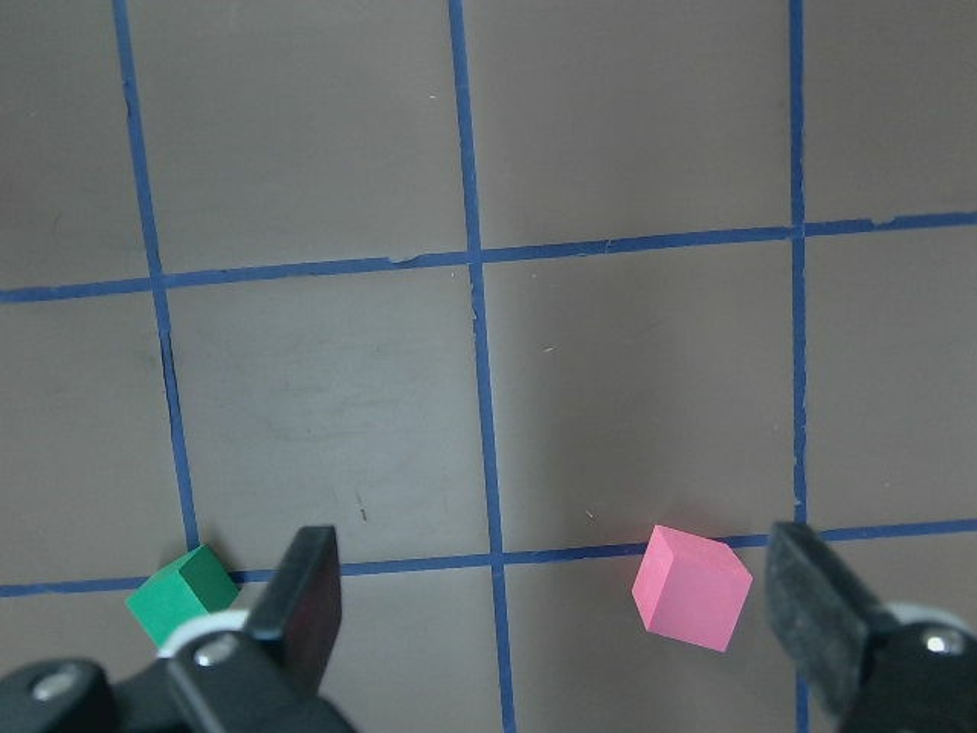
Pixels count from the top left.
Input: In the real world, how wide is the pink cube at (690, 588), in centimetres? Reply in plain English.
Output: The width across the pink cube at (690, 588) works out to 8.1 centimetres.
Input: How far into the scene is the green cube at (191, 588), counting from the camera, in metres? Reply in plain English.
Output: The green cube at (191, 588) appears at a camera distance of 0.517 metres.
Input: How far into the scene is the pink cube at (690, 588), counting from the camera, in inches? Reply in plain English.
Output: The depth of the pink cube at (690, 588) is 19.5 inches.
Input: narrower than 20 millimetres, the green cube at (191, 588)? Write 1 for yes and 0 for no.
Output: 0
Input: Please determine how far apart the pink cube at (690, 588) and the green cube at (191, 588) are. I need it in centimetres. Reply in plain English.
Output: The actual distance between the pink cube at (690, 588) and the green cube at (191, 588) is close to 35.7 centimetres.
